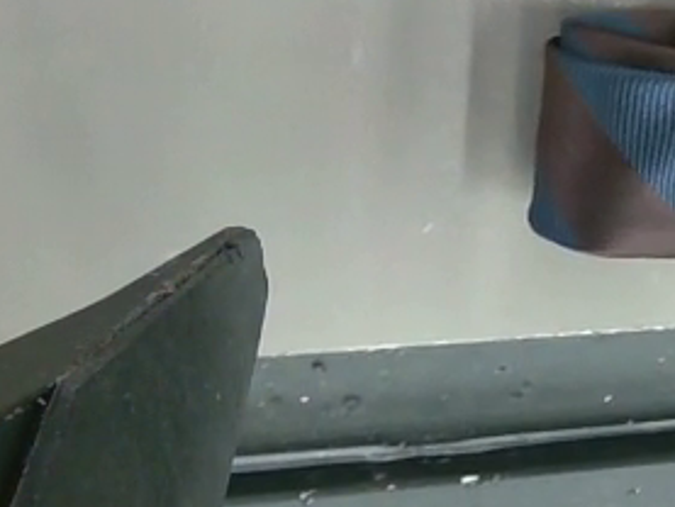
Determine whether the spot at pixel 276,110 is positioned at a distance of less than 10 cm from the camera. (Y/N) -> N
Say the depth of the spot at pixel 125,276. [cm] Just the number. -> 24.2
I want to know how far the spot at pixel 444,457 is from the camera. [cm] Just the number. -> 27.2
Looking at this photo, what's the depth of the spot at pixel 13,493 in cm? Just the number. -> 8.5
